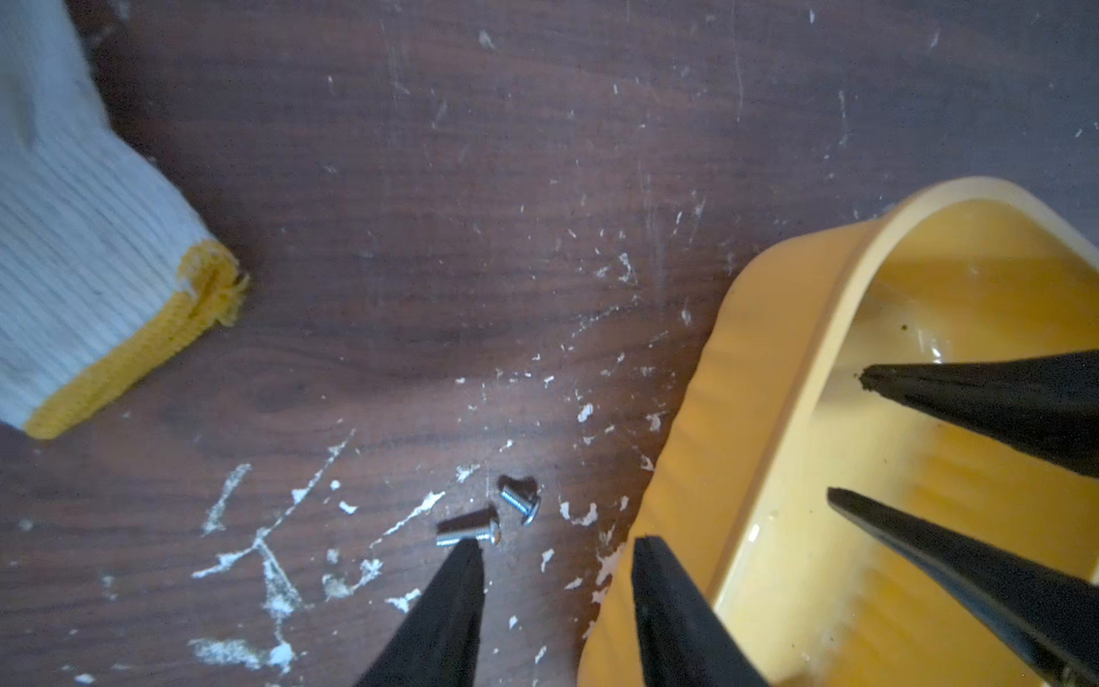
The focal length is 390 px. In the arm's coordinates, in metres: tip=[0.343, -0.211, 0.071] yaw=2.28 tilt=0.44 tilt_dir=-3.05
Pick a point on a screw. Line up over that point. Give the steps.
Screw: pixel (524, 504)
Where the gripper would land: (514, 459)
Error right in the picture ≈ 0.003 m
Error up in the picture ≈ -0.015 m
Picture right, in the arm's axes = (cos(yaw), sin(yaw)) = (cos(2.28), sin(2.28)) = (-0.651, 0.759)
Picture up, in the arm's axes = (-sin(yaw), cos(yaw)) = (-0.759, -0.651)
Move = error right · picture right + error up · picture up = 0.003 · (-0.651, 0.759) + (-0.015) · (-0.759, -0.651) = (0.009, 0.012) m
New position = tip + move = (0.343, -0.211) + (0.009, 0.012) = (0.352, -0.199) m
Distance to move = √(0.009² + 0.012²) = 0.015 m
Already lined up (within 0.02 m)? 0.015 < 0.02, so yes
